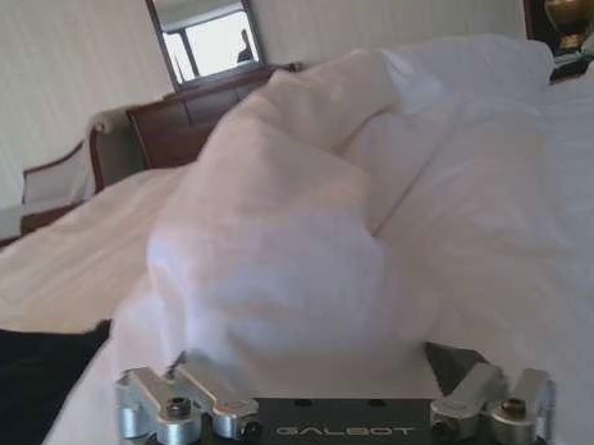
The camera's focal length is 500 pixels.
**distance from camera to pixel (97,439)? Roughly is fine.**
The depth is 24 centimeters.

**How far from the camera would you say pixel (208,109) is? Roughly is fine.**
329 centimeters, roughly.

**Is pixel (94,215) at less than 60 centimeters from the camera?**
nope

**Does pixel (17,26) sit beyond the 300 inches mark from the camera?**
nope

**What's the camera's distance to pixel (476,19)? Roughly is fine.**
Close to 341 centimeters.

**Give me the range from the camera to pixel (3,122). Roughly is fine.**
About 393 centimeters from the camera.

